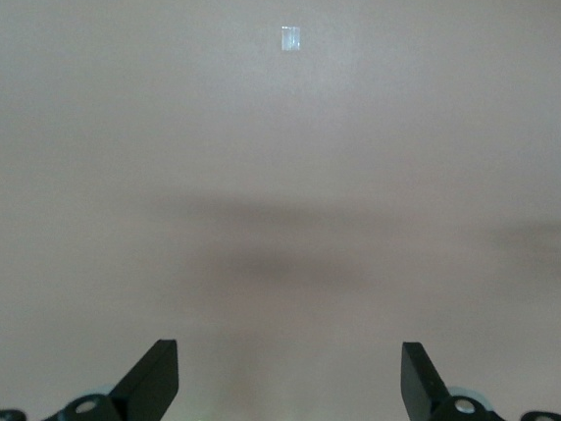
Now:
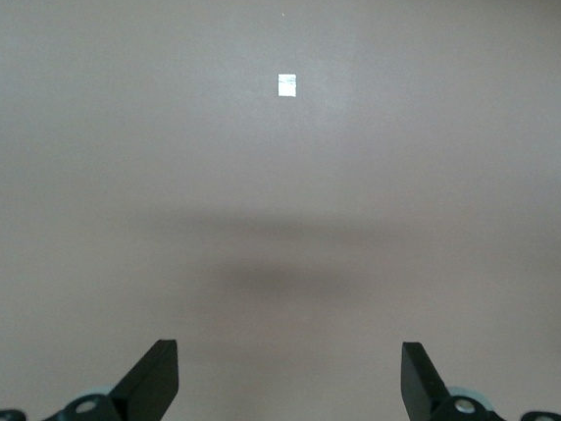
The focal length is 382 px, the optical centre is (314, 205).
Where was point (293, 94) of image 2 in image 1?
[297, 48]
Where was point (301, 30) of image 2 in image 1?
out of view
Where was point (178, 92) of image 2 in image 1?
[178, 44]
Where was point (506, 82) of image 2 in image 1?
[518, 39]
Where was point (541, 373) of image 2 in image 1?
[540, 338]
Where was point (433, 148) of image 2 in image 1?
[440, 107]
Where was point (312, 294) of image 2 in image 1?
[313, 254]
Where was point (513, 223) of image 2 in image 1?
[518, 186]
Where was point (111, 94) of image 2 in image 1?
[110, 45]
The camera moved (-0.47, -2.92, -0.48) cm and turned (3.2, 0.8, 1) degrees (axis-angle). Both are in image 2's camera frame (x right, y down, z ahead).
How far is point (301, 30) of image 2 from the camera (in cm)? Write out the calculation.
Match in image 1: out of view, so can't triangulate
Estimated depth ≈ 52.1 cm
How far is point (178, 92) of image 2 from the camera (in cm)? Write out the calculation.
Match in image 1: (178, 44)
Lens distortion: small
Corrected for the turn = (178, 44) rotated by (-3.2, -0.8, -1) degrees = (172, 70)
Shift in y = 70 − 92 = -22 px
Pixels from centre = 70 − 205 = -135 px
Depth = (focal length × move down − pixels from centre × move ahead) / shift = (382 × (-2.92) − (-135) × (-0.48)) / (-22) = (-1115.44 − 64.8) / (-22) = -1180.24 / (-22) = 53.6 cm
